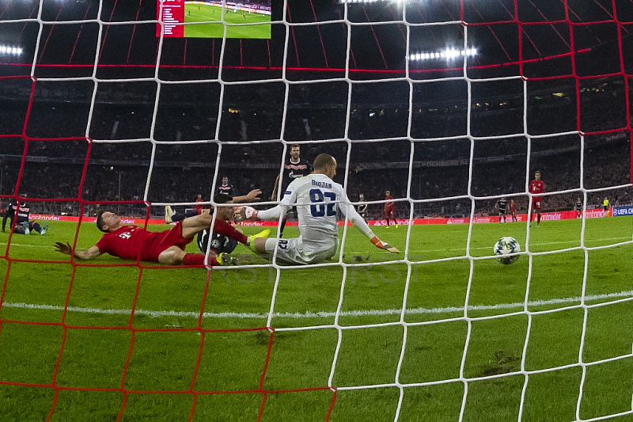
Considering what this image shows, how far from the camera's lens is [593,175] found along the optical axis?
71.3ft

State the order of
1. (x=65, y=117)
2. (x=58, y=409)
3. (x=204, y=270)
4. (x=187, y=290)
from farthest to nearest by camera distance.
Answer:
(x=65, y=117)
(x=204, y=270)
(x=187, y=290)
(x=58, y=409)

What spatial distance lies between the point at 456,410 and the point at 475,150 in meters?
21.9

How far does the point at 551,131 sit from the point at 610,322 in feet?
65.8

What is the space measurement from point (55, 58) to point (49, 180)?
5316 mm

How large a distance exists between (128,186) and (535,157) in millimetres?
18134

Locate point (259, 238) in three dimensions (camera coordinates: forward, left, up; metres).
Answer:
(5.44, 0.57, -0.28)

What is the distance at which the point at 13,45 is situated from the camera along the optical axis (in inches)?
889

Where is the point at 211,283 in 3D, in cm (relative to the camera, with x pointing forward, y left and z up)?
(521, 102, -71)

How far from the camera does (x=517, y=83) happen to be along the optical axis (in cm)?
2331

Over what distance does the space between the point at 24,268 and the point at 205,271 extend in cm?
193

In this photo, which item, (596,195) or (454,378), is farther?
(596,195)

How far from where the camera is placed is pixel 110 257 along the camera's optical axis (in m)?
6.79

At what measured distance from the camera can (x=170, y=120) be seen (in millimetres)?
24484

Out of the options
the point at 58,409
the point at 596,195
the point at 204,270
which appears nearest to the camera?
the point at 58,409

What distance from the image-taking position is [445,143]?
79.4 ft

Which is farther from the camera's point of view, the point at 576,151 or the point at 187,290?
the point at 576,151

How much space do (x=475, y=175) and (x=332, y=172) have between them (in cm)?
2072

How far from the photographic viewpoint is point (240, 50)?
76.7 ft

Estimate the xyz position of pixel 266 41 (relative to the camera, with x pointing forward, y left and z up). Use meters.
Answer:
(23.14, 2.16, 7.29)

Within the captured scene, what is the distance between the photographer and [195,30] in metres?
19.8

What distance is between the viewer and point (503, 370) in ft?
9.68

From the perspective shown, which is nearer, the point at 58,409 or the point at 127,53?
the point at 58,409
